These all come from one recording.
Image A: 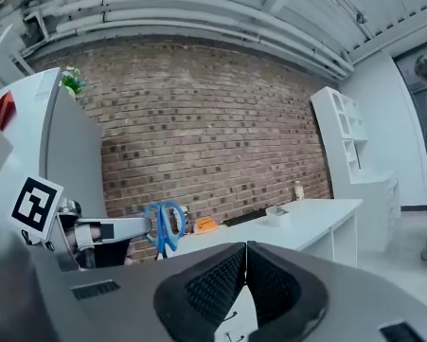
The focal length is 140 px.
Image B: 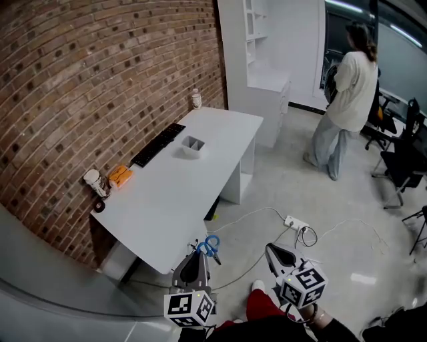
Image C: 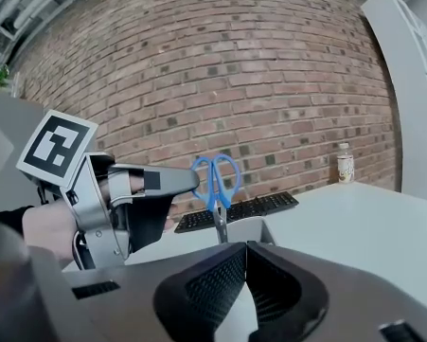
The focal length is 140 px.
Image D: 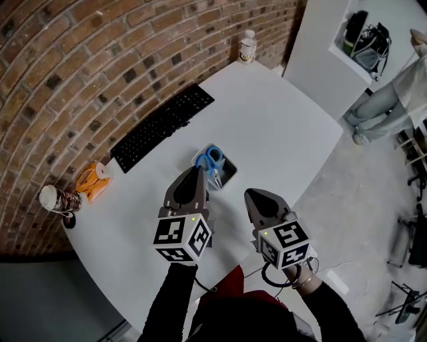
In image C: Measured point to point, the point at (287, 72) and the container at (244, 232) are 65 cm apart.
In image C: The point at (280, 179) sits 56 cm from the camera.
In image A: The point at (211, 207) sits 101 cm from the camera.
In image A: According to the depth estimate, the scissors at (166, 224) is 21 cm from the camera.
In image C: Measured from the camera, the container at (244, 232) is 28 cm away.
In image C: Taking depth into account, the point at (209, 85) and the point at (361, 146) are 83 cm apart.
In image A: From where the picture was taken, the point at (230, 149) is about 111 cm away.
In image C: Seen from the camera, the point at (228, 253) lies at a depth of 9 cm.
